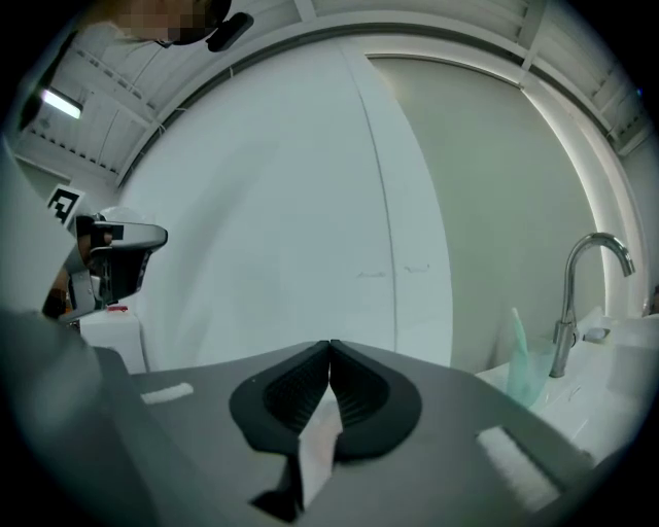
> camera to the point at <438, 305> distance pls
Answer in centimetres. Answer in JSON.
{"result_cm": 21.2}
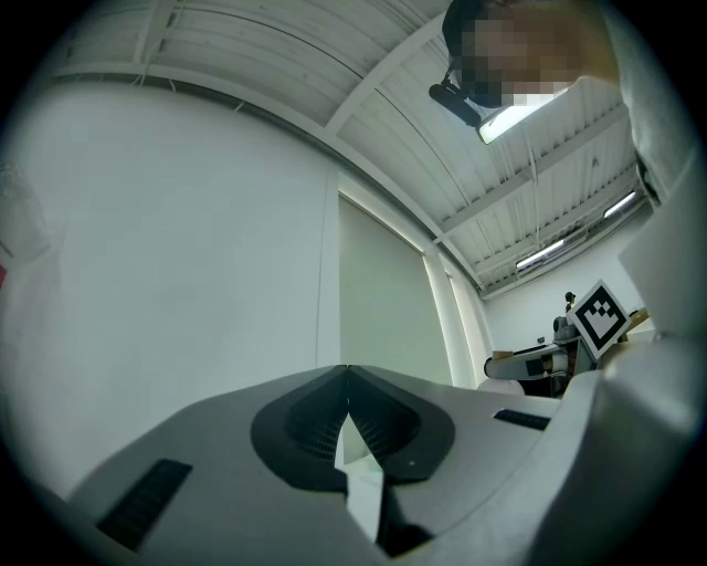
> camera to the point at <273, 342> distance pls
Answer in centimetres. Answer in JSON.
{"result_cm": 43.2}
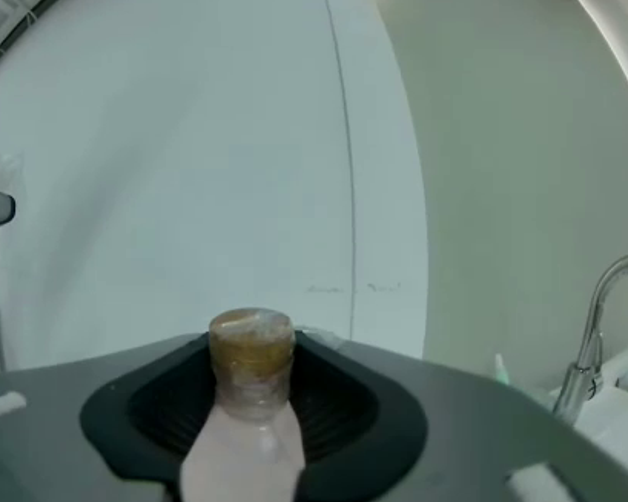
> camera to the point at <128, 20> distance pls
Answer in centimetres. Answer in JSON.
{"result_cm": 31.8}
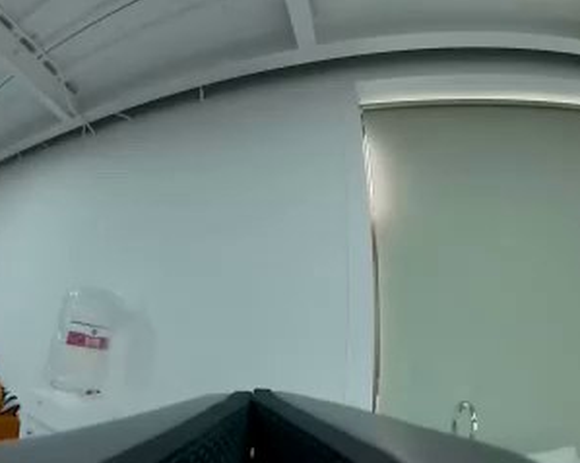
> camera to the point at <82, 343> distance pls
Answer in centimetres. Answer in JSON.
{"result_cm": 98.5}
